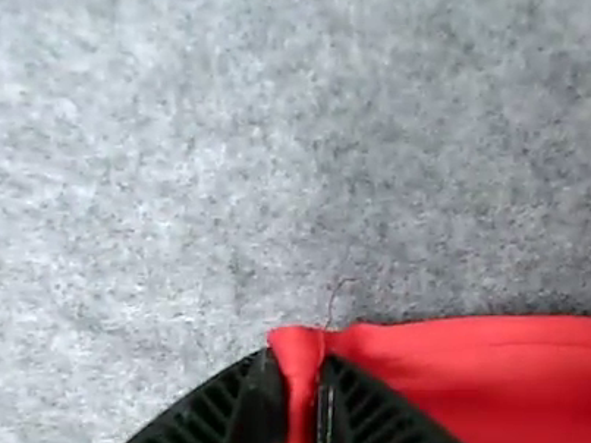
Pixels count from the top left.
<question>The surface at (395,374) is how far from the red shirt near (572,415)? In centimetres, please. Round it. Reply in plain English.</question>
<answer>It comes to 4 cm.</answer>
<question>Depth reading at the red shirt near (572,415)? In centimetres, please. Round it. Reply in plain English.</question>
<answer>Close to 13 cm.</answer>
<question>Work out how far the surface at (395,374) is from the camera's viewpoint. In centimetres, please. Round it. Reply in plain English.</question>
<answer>14 cm from the camera.</answer>
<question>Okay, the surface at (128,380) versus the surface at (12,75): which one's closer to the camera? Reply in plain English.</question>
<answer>That's the surface at (12,75).</answer>
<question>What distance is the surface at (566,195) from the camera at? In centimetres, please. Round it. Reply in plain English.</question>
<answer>13 cm or so.</answer>
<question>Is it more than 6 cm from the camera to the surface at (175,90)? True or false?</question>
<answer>True</answer>
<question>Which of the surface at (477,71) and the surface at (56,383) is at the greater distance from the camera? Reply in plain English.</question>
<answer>The surface at (56,383) is further.</answer>
